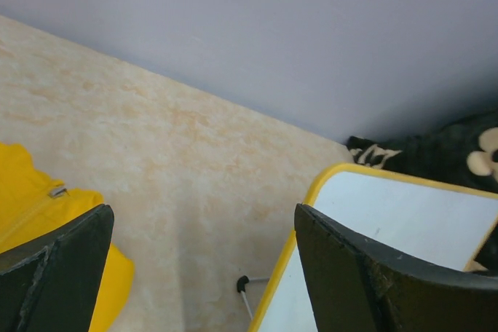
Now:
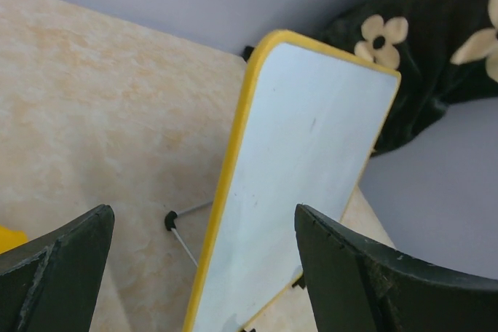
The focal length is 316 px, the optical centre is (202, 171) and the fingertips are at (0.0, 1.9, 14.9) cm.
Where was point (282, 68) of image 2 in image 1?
[342, 188]
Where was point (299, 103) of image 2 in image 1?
[361, 215]
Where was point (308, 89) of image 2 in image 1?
[371, 205]
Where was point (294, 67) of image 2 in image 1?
[355, 188]
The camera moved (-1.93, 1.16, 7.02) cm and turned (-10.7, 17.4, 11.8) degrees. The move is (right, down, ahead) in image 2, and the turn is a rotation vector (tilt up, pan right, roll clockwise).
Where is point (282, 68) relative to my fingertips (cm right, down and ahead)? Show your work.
Match in image 1: (342, 188)
Lens distortion: small
Without the rotation = (342, 188) rotated by (10.7, -17.4, -11.8) degrees = (234, 112)
Disparity in x = 234 - 282 = -48 px
Pixels from centre = 234 - 202 = 32 px
Depth = (focal length · move right - pixels from centre · move ahead) / disparity = (316 · (-1.93) - 32 · 7.02) / (-48) = (-609.88 - 224.64) / (-48) = -834.52 / (-48) = 17.4 cm
Right of the camera = (x - centre x) · depth / focal length = (282 - 202) · 17.4 / 316 = 4.4 cm
Down from the camera = (y - centre y) · depth / focal length = (68 - 171) · 17.4 / 316 = -5.7 cm
From the fingertips = (right, down, depth) - fingertips = (4.4, -5.7, 17.4) - (0.0, 1.9, 14.9) = (4.4, -7.6, 2.5) cm
Between the fingers? no
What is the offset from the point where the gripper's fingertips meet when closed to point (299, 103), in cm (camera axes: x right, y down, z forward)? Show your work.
Match in image 1: (361, 215)
Lens distortion: small
Without the rotation = (361, 215) rotated by (10.7, -17.4, -11.8) degrees = (253, 133)
Disparity in x = 253 - 299 = -46 px
Pixels from centre = 253 - 202 = 51 px
Depth = (focal length · move right - pixels from centre · move ahead) / disparity = (316 · (-1.93) - 51 · 7.02) / (-46) = (-609.88 - 358.02) / (-46) = -967.9 / (-46) = 21.0 cm
Right of the camera = (x - centre x) · depth / focal length = (299 - 202) · 21.0 / 316 = 6.4 cm
Down from the camera = (y - centre y) · depth / focal length = (103 - 171) · 21.0 / 316 = -4.5 cm
From the fingertips = (right, down, depth) - fingertips = (6.4, -4.5, 21.0) - (0.0, 1.9, 14.9) = (6.4, -6.4, 6.1) cm
Between the fingers? no
